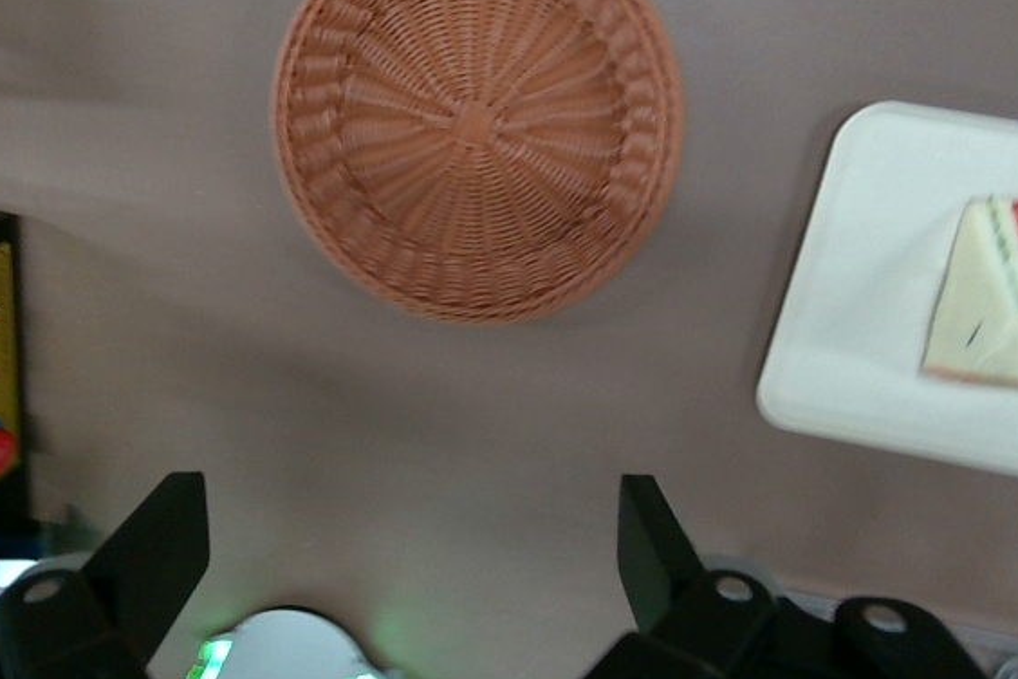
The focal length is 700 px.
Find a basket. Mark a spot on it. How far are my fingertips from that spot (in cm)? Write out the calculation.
Where the fingertips would meet: pixel (418, 484), depth: about 16.3 cm
Basket: pixel (479, 93), depth: about 53.0 cm
Ahead = object depth - fingertip depth = 53.0 - 16.3 = 36.7 cm
Right of the fingertips: about 1.9 cm
Down from the fingertips: about -17.9 cm
Distance = sqrt(ahead^2 + right^2 + down^2) = sqrt(36.7^2 + 1.9^2 + (-17.9)^2) = 40.9 cm
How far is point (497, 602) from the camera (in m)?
0.676
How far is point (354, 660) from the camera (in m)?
0.690
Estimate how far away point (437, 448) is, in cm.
63.6
